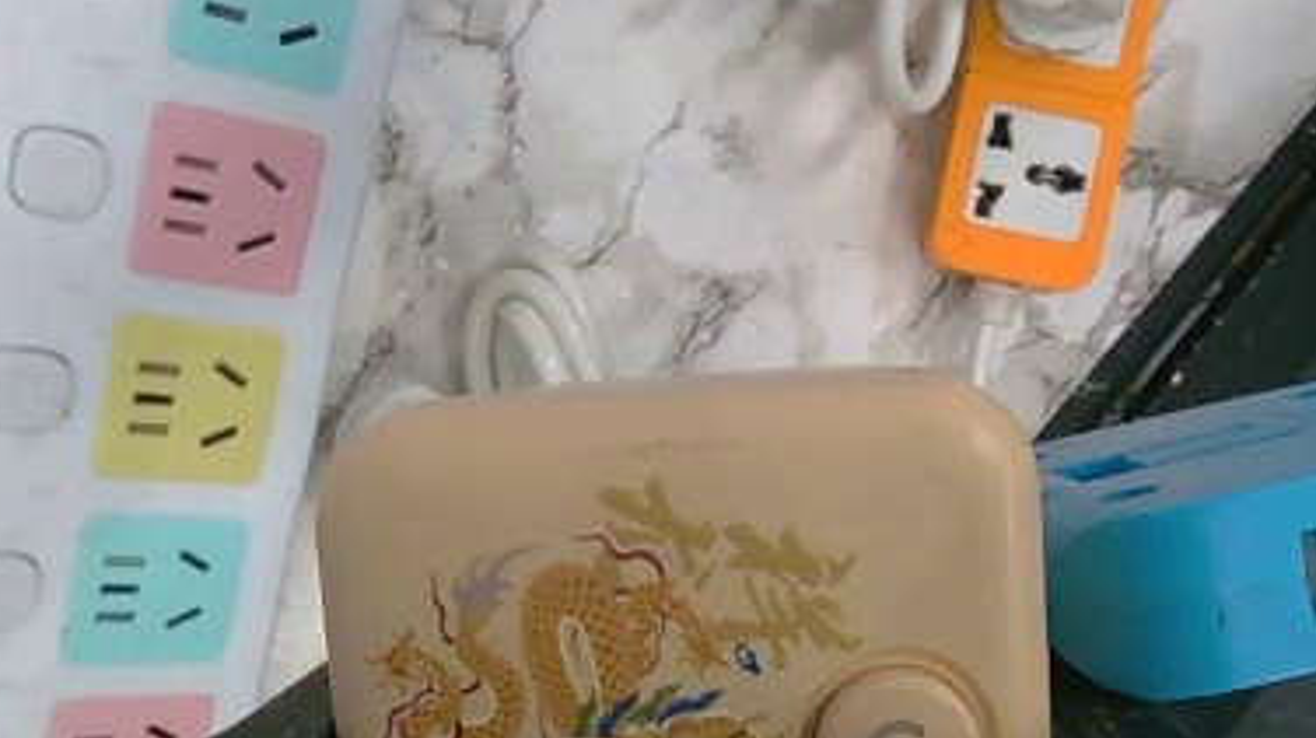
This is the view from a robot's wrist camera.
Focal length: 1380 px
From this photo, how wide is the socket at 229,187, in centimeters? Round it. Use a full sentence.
The physical width of the socket at 229,187 comes out to 3 cm.
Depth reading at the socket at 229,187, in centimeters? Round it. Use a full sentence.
The image puts the socket at 229,187 at a depth of 27 cm.
